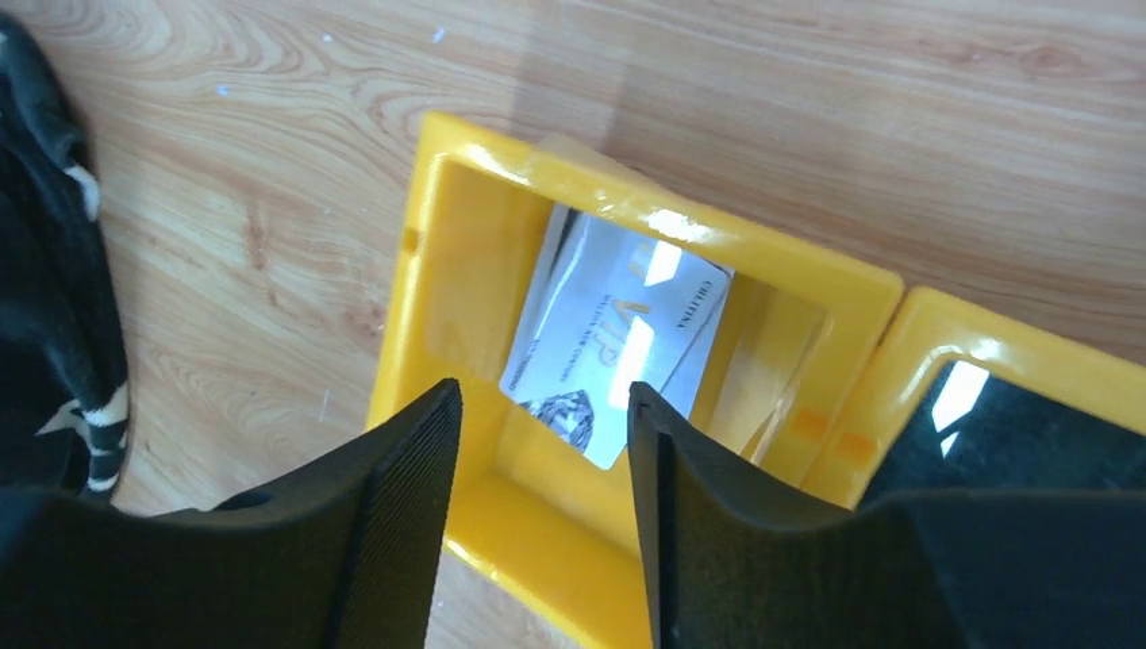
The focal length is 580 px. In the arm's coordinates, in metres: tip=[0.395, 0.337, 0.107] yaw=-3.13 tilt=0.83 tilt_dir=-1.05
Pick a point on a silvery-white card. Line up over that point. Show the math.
Silvery-white card: pixel (615, 340)
Spot straight below the gripper: (632, 352)
Error right in the image ≈ -0.006 m
Error up in the image ≈ 0.004 m
Image right, in the arm's axes = (cos(yaw), sin(yaw)) = (cos(-3.13), sin(-3.13)) = (-1.000, -0.012)
Image up, in the arm's axes = (-sin(yaw), cos(yaw)) = (0.012, -1.000)
Move = error right × image right + error up × image up = -0.006 × (-1.000, -0.012) + 0.004 × (0.012, -1.000) = (0.006, -0.004) m
Goal = tip + move = (0.395, 0.337) + (0.006, -0.004) = (0.401, 0.333) m
Length of the move = √(0.006² + (-0.004)²) = 0.007 m
Lined up before moving (within 0.02 m)? 0.007 < 0.02, so yes
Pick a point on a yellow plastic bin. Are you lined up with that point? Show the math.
Yellow plastic bin: pixel (453, 257)
Spot straight below the gripper: (632, 352)
Error right in the image ≈ -0.038 m
Error up in the image ≈ 0.033 m
Image right, in the arm's axes = (cos(yaw), sin(yaw)) = (cos(-3.13), sin(-3.13)) = (-1.000, -0.012)
Image up, in the arm's axes = (-sin(yaw), cos(yaw)) = (0.012, -1.000)
Move = error right × image right + error up × image up = -0.038 × (-1.000, -0.012) + 0.033 × (0.012, -1.000) = (0.038, -0.033) m
Goal = tip + move = (0.395, 0.337) + (0.038, -0.033) = (0.433, 0.304) m
Length of the move = √(0.038² + (-0.033)²) = 0.050 m
Lined up (within 0.02 m)? 0.050 ≥ 0.02, so no
